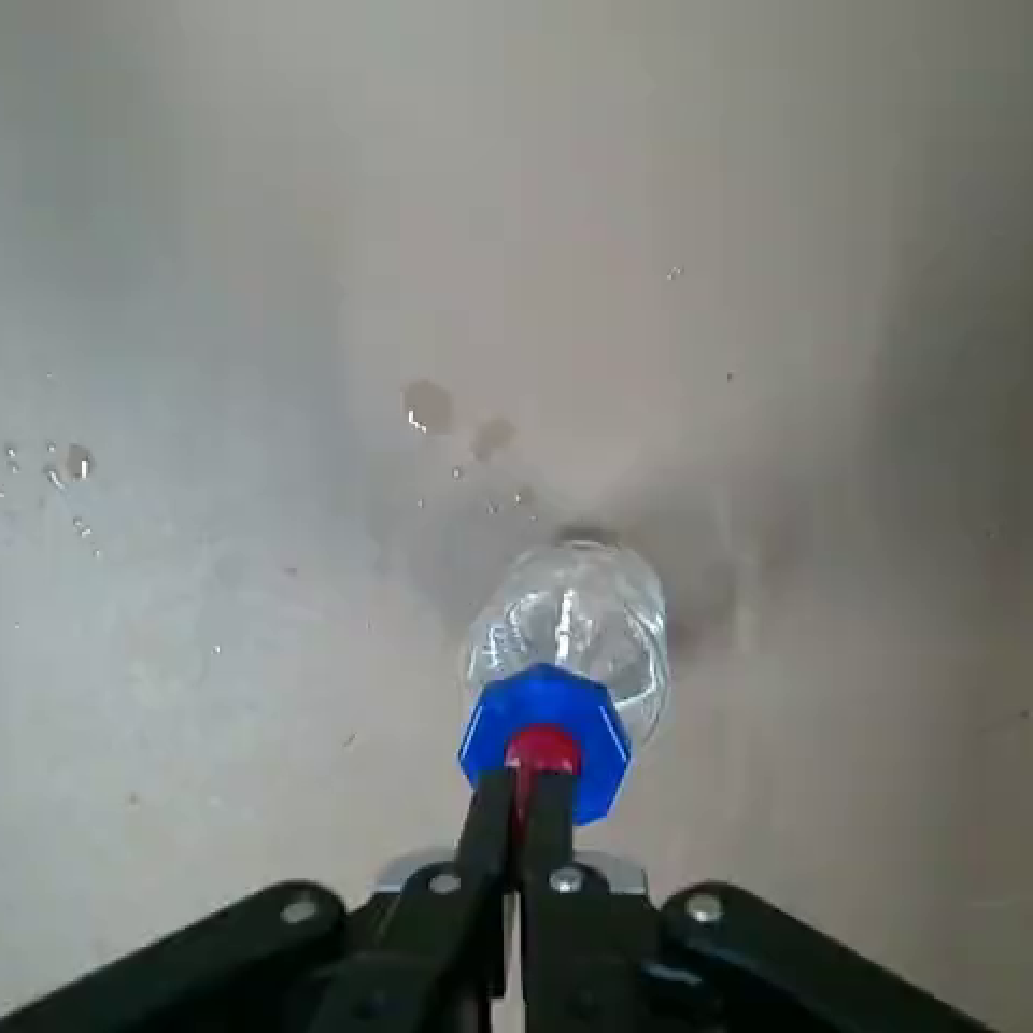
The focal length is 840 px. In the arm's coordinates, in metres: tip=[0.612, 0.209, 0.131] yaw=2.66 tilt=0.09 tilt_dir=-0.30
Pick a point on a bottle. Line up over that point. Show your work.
Bottle: pixel (577, 625)
Spot straight below the gripper: (584, 634)
Offset right in the picture ≈ 0.003 m
Offset up in the picture ≈ 0.018 m
Picture right, in the arm's axes = (cos(yaw), sin(yaw)) = (cos(2.66), sin(2.66)) = (-0.886, 0.463)
Picture up, in the arm's axes = (-sin(yaw), cos(yaw)) = (-0.463, -0.886)
Move = offset right * picture right + offset up * picture up = 0.003 * (-0.886, 0.463) + 0.018 * (-0.463, -0.886) = (-0.011, -0.015) m
Goal = tip + move = (0.612, 0.209) + (-0.011, -0.015) = (0.601, 0.194) m
Distance to move = sqrt((-0.011)^2 + (-0.015)^2) = 0.019 m
Lined up before the move (within 0.02 m)? 0.019 < 0.02, so yes
